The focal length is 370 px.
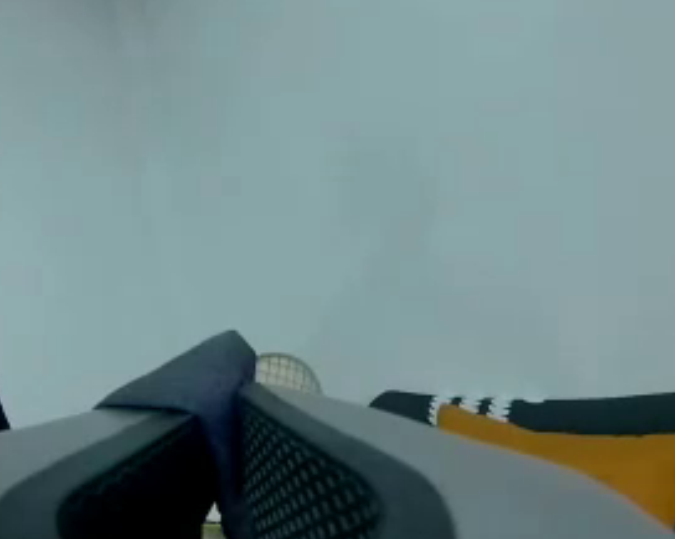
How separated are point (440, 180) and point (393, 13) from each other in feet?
1.344

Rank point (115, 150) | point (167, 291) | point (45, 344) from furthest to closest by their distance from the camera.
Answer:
point (167, 291) > point (115, 150) > point (45, 344)

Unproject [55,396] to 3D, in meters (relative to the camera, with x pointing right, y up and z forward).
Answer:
(-0.873, -0.448, 0.980)

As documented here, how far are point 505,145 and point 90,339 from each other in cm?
132.5

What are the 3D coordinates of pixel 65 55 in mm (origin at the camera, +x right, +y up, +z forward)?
(-972, 779, 993)

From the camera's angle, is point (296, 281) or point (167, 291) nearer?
point (296, 281)

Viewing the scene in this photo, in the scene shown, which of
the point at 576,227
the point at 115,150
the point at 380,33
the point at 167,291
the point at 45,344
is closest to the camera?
the point at 576,227

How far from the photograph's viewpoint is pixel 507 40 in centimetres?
70.0

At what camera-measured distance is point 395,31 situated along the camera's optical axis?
79.4 cm

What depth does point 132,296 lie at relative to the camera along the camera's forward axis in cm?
123.8

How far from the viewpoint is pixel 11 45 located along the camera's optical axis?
81.9cm

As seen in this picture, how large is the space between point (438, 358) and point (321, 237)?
427 mm

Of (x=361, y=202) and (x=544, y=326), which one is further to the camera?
(x=361, y=202)

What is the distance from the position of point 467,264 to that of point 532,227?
160 millimetres

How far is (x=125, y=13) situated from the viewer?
3.711 ft

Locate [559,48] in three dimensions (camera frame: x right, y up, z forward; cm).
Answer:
(47.1, 41.7, 66.0)

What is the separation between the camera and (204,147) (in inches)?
44.63

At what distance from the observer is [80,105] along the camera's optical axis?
105.7 centimetres

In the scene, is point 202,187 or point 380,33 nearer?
point 380,33

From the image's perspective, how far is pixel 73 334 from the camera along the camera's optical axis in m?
1.045

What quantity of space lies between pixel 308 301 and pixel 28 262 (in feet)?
2.928

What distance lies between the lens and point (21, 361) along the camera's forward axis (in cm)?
89.6

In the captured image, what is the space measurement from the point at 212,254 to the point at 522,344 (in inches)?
36.85
